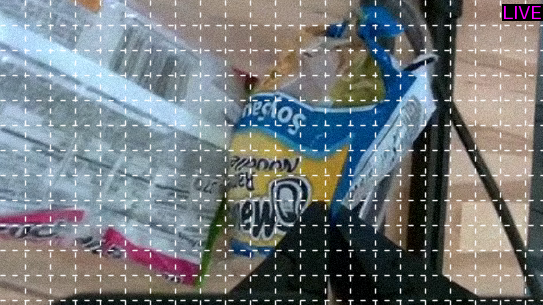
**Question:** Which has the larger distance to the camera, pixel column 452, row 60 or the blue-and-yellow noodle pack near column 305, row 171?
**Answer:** pixel column 452, row 60

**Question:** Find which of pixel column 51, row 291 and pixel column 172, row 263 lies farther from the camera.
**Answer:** pixel column 51, row 291

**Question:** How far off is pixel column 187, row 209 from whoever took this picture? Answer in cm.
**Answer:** 16.0

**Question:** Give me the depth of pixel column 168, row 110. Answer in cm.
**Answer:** 14.8

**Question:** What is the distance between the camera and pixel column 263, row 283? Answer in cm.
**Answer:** 6.1

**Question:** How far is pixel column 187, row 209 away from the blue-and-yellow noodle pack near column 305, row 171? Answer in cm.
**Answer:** 6.0

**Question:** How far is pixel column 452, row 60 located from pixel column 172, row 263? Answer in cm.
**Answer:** 25.2

